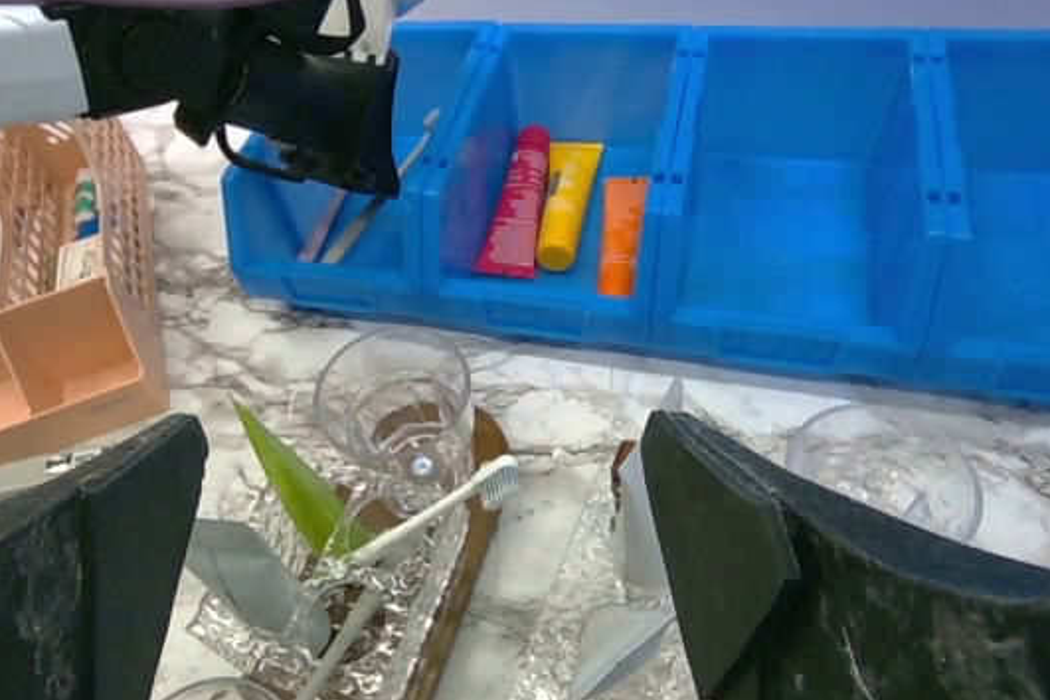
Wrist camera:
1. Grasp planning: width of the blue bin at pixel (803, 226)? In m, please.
0.148 meters
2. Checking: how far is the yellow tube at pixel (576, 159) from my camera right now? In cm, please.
64.1 centimeters
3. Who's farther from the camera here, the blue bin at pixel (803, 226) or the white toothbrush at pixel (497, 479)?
the blue bin
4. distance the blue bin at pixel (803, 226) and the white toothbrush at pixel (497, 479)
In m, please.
0.377 meters
